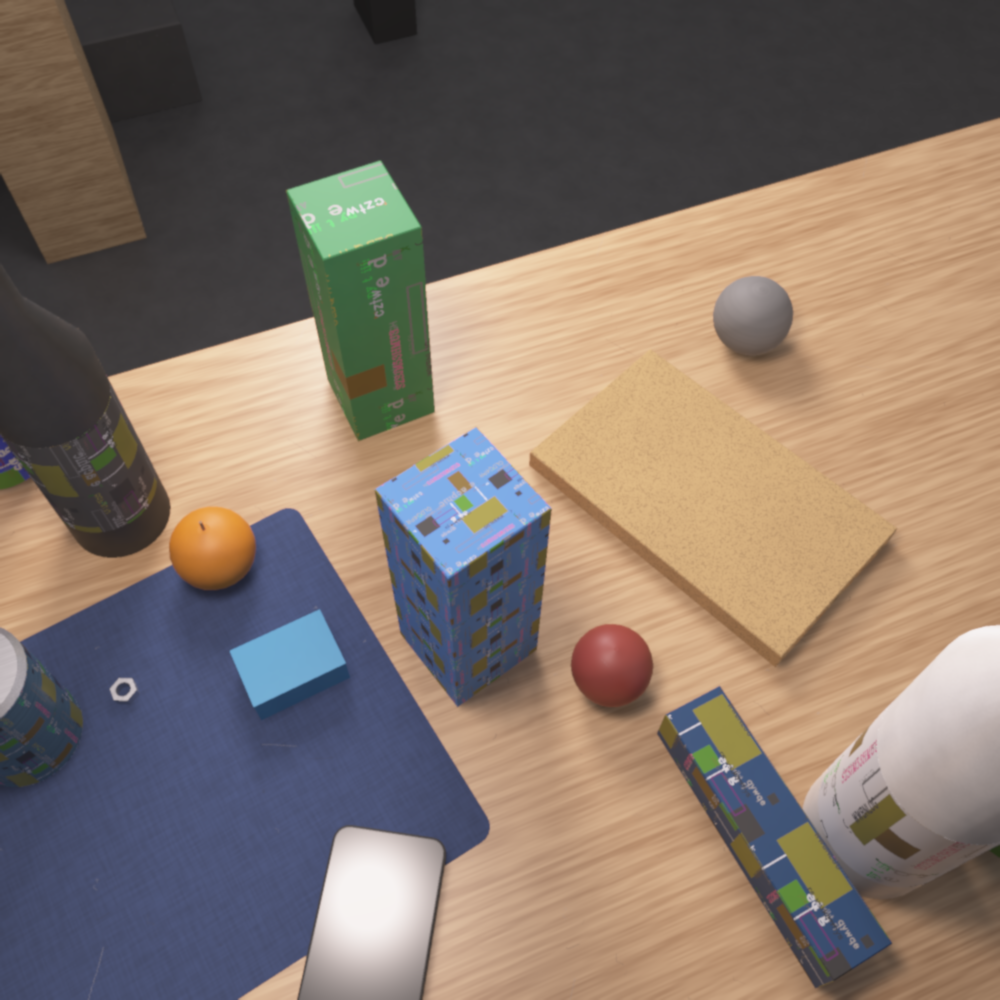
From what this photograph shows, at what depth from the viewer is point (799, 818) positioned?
648 mm

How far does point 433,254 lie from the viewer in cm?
214.9

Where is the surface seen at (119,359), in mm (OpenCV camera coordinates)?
(-737, -272, 1999)

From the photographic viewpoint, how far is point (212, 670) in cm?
73.7

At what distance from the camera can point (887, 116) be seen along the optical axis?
7.827ft

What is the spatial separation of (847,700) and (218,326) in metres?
1.614

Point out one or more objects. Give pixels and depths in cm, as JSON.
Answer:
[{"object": "box", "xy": [713, 503], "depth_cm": 79.0}]

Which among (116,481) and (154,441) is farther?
(154,441)

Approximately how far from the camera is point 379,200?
68.8 cm

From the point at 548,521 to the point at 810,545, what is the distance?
0.278 metres

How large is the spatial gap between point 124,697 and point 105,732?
0.087 feet

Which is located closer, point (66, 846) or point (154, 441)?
point (66, 846)

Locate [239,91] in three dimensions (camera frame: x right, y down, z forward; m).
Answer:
(-0.607, -0.953, 2.407)

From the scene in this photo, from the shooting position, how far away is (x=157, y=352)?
2009mm

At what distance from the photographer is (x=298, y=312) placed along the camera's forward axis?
206.5 cm

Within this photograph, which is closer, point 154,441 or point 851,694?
point 851,694

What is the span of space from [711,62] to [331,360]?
6.649 feet

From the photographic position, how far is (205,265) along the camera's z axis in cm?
212.7
